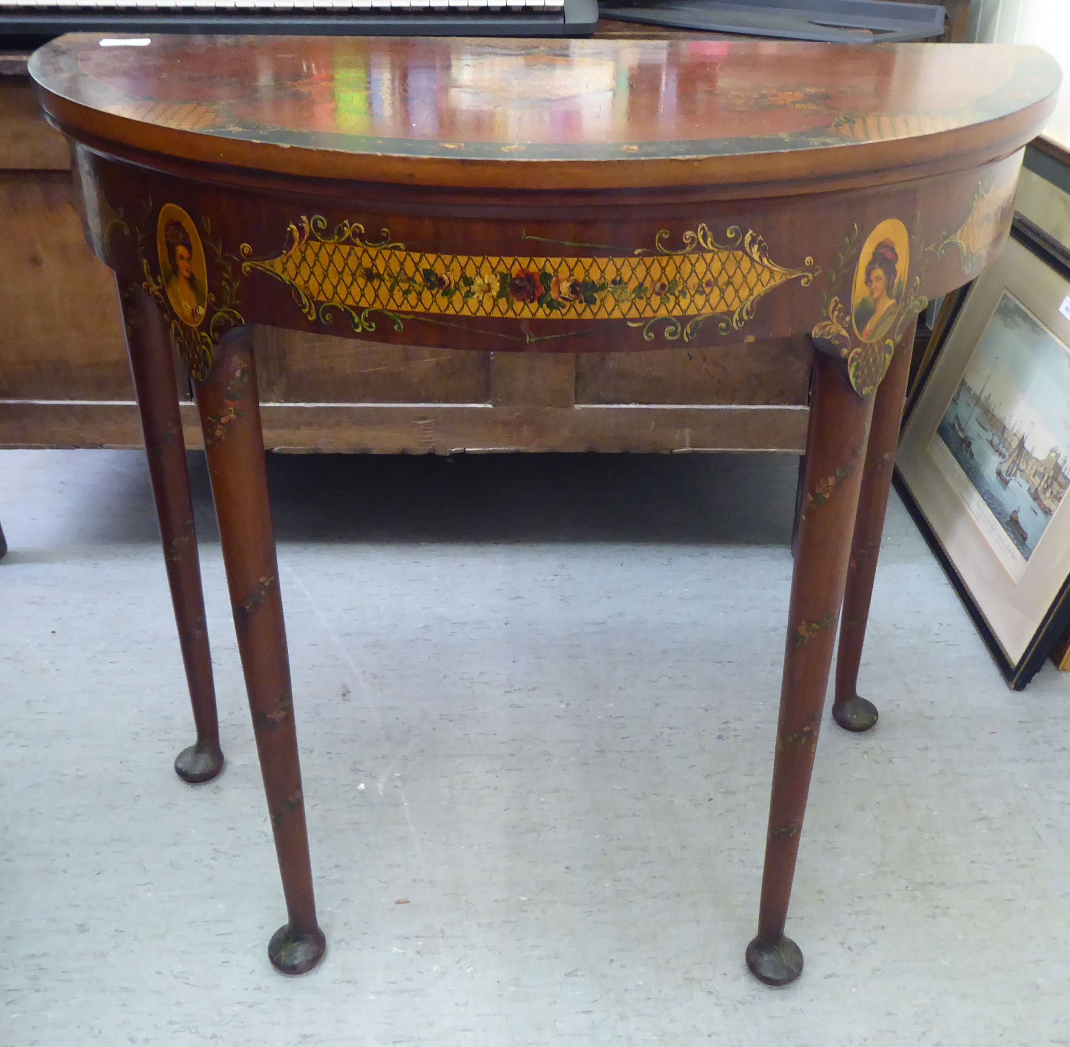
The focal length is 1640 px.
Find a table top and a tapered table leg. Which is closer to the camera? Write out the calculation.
Table top: at (547, 109), depth ≈ 130.7 cm
Tapered table leg: at (261, 627), depth ≈ 145.4 cm
Depths: 130.7 < 145.4
Answer: table top
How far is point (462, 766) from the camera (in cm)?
190.3
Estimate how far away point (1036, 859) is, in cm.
176.0
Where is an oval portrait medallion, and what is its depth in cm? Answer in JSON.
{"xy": [182, 265], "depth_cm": 129.8}
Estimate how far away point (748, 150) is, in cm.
117.1
